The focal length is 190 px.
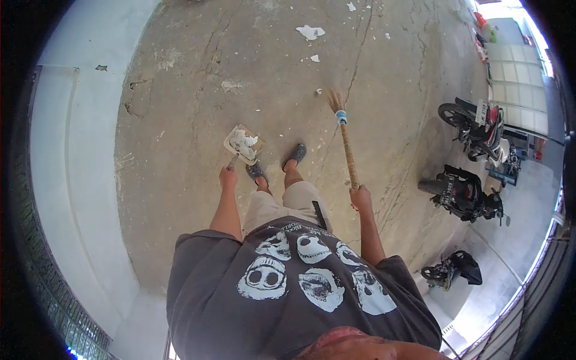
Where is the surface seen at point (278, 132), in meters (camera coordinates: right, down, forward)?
(-0.134, -0.346, 1.353)

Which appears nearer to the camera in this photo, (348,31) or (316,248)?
(316,248)

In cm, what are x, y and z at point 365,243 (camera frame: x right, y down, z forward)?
(21.6, 20.2, 52.0)

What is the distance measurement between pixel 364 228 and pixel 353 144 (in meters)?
1.066

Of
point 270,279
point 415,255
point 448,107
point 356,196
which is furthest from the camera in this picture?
point 415,255

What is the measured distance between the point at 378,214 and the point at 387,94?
3.901 feet

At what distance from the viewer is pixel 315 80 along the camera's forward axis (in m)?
1.280

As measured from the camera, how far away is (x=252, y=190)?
1367 millimetres

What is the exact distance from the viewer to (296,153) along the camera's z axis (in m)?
1.397

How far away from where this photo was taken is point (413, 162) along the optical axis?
1679 mm

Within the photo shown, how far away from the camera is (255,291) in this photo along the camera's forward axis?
23.0cm

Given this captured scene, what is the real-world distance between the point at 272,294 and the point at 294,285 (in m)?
0.041

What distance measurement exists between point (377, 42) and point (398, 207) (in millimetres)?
1703

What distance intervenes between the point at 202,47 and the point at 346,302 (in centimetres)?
166.3

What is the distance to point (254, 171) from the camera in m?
1.360

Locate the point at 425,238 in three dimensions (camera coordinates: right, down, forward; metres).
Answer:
(1.873, 0.870, 2.082)

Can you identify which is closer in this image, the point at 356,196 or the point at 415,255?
the point at 356,196

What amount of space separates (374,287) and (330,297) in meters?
0.082

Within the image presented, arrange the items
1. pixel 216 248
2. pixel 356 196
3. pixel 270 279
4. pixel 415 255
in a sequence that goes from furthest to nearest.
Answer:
pixel 415 255 > pixel 356 196 > pixel 216 248 > pixel 270 279

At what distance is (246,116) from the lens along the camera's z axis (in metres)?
1.262

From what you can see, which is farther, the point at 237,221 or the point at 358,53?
the point at 358,53

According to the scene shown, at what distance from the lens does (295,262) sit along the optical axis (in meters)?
0.346

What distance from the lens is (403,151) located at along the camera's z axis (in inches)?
62.99
